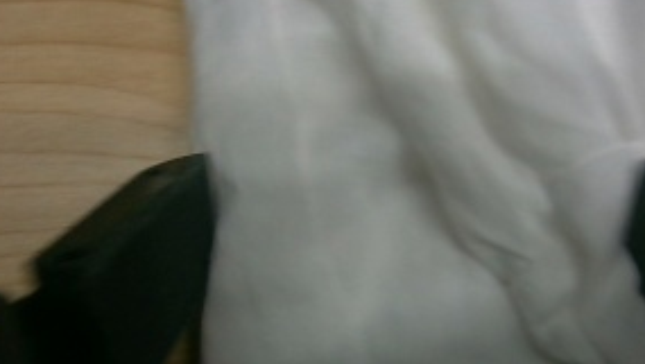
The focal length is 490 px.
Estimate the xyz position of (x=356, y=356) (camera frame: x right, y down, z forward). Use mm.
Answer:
(7, 32, 92)

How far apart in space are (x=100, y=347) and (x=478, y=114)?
83 millimetres

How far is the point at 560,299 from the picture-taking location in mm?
93

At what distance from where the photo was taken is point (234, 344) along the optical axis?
0.094 metres

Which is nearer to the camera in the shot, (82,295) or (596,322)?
(82,295)

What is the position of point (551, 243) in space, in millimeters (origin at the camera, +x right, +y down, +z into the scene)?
(47, 13, 96)

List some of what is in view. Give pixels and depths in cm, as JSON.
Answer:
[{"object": "fabric", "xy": [428, 177], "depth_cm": 10.3}]

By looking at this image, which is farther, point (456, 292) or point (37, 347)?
point (456, 292)

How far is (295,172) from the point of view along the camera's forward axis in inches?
4.04

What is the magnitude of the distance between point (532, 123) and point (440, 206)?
0.028 meters

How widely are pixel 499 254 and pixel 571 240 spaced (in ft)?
0.049

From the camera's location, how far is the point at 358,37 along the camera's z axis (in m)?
0.112

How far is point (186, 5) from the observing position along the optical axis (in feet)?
0.390

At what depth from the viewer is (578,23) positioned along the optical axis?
0.118 m

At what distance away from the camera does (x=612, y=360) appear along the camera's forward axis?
0.086 meters

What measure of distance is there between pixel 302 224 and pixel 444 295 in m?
0.031

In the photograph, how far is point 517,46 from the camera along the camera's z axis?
4.39 inches
